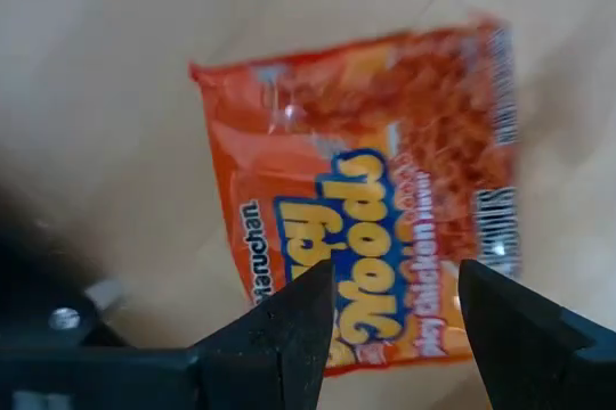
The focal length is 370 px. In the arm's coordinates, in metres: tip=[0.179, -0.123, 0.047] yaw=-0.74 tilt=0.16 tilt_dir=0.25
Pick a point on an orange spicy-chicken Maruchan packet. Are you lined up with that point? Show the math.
Orange spicy-chicken Maruchan packet: at (370, 194)
Spot straight below the gripper: (384, 248)
Offset right in the picture ≈ -0.005 m
Offset up in the picture ≈ 0.020 m
Picture right, in the arm's axes = (cos(yaw), sin(yaw)) = (cos(-0.74), sin(-0.74)) = (0.738, -0.674)
Picture up, in the arm's axes = (-sin(yaw), cos(yaw)) = (0.674, 0.738)
Move = offset right × picture right + offset up × picture up = -0.005 × (0.738, -0.674) + 0.020 × (0.674, 0.738) = (0.010, 0.018) m
Target = tip + move = (0.179, -0.123) + (0.010, 0.018) = (0.189, -0.105) m
Distance to move = √(0.010² + 0.018²) = 0.021 m
Lined up (within 0.02 m)? 0.021 ≥ 0.02, so no
